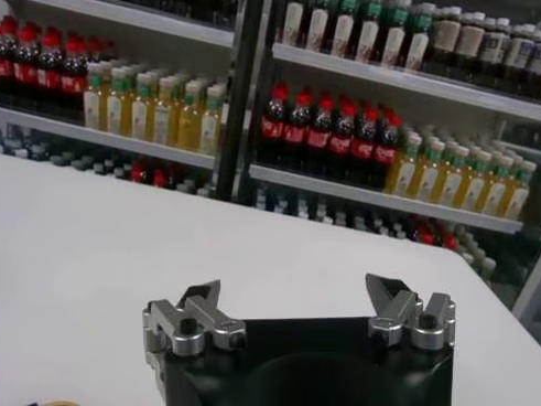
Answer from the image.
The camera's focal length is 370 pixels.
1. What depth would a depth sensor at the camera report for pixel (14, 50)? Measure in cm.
110.7 cm
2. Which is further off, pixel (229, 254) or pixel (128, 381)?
Pixel (229, 254)
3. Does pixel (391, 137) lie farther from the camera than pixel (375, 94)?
Nope
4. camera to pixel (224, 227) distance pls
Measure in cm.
56.3 cm
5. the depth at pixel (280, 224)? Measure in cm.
61.1 cm
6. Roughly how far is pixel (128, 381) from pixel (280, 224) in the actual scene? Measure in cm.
36.1 cm
